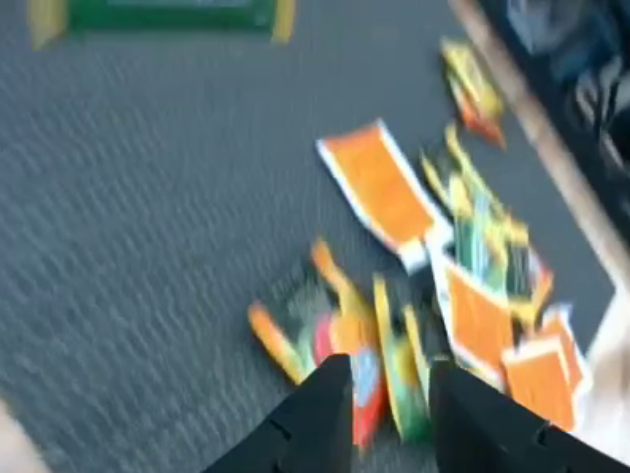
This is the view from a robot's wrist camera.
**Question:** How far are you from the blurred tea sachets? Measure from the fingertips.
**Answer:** 8.1 inches

